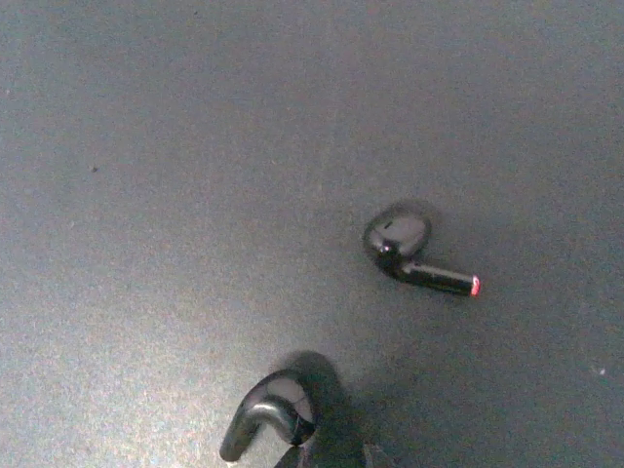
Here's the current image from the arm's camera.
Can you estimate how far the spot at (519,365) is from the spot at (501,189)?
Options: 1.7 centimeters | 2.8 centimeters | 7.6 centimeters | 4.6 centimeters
4.6 centimeters
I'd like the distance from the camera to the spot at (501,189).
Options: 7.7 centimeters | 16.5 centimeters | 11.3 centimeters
11.3 centimeters
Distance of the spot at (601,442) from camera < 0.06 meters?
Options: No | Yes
No
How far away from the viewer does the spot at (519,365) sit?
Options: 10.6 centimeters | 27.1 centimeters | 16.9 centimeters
10.6 centimeters
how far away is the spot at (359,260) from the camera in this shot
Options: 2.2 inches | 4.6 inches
4.6 inches
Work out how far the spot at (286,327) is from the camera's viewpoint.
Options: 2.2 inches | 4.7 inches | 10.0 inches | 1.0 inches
4.7 inches
